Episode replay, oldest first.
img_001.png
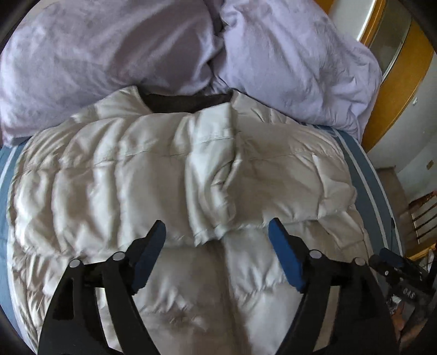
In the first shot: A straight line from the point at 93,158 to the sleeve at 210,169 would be 134 mm long.
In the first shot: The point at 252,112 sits 306 mm from the camera.
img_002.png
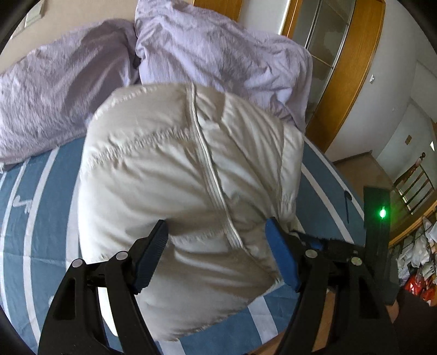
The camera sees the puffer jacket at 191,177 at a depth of 115 mm.
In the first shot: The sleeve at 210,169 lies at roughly 148 mm from the camera.
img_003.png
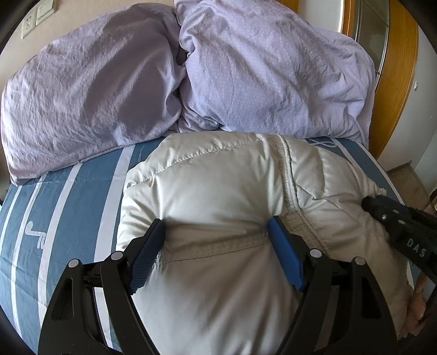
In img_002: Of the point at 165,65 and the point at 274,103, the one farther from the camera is the point at 274,103.
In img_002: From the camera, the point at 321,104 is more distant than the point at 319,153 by 742 mm.
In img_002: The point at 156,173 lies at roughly 111 mm from the camera.
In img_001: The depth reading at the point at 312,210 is 176 mm.
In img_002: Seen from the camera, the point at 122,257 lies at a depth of 66 mm.
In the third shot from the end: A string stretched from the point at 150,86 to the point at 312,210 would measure 330 mm.
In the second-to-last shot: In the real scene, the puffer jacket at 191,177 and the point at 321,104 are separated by 1616 mm, point to point.
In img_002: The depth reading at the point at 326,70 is 999 mm.
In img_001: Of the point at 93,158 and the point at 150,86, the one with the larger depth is the point at 150,86.
